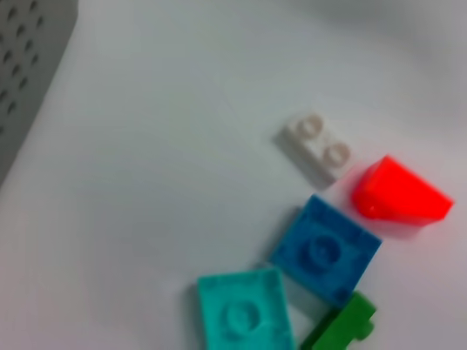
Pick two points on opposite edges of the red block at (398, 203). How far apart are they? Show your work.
Real size ≈ 2.1 cm
Edge pixels: (387, 220), (418, 176)
Size in the image = √((418 - 387)² + (220 - 176)²) = 54 px
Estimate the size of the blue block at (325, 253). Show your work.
Real size ≈ 3.1 cm
Edge pixels: (304, 285), (349, 219)
Size in the image = √((349 - 304)² + (285 - 219)²) = 80 px
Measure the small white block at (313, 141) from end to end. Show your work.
Real size ≈ 3.1 cm
Edge pixels: (292, 118), (344, 174)
Size in the image = √((344 - 292)² + (174 - 118)²) = 76 px
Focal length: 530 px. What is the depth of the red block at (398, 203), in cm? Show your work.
Depth = focal length × real size / size in the image = 530 × 2.1 / 54 = 20.6 cm
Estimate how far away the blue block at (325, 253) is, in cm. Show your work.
Depth = focal length × real size / size in the image = 530 × 3.1 / 80 = 20.5 cm
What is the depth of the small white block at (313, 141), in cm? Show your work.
Depth = focal length × real size / size in the image = 530 × 3.1 / 76 = 21.6 cm
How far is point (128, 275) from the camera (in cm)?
20.7
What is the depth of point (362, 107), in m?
0.23
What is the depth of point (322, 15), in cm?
24.9
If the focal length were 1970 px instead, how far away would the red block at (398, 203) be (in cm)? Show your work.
Depth = focal length × real size / size in the image = 1970 × 2.1 / 54 = 76.6 cm
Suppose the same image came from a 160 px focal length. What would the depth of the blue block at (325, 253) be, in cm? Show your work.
Depth = focal length × real size / size in the image = 160 × 3.1 / 80 = 6.2 cm
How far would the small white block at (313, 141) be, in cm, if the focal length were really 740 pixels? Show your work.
Depth = focal length × real size / size in the image = 740 × 3.1 / 76 = 30.2 cm
